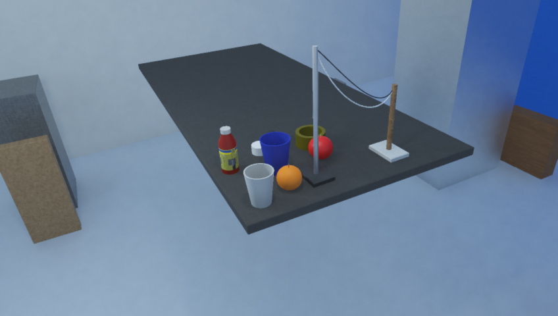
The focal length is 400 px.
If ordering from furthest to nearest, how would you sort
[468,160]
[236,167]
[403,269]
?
[468,160] > [403,269] > [236,167]

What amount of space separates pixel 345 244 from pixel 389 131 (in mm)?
1141

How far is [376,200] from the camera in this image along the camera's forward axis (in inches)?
100.65

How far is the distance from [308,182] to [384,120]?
1.669ft

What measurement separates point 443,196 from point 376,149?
1.519m

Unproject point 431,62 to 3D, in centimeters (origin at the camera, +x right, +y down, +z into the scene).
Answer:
(91.1, -56.8, 238.4)

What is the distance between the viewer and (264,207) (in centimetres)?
105.0

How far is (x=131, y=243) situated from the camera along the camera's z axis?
2.317 m

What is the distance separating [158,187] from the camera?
2.828 m

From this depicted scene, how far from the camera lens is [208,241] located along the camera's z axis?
7.534 ft

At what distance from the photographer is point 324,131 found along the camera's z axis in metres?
1.314

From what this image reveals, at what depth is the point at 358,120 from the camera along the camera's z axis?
149.4cm

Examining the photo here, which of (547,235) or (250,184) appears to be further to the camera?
(547,235)

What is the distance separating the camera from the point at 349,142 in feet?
4.406

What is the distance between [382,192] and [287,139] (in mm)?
1613

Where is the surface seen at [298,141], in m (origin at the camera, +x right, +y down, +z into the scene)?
(0.064, -0.055, 1.312)

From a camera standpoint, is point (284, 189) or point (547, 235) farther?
point (547, 235)
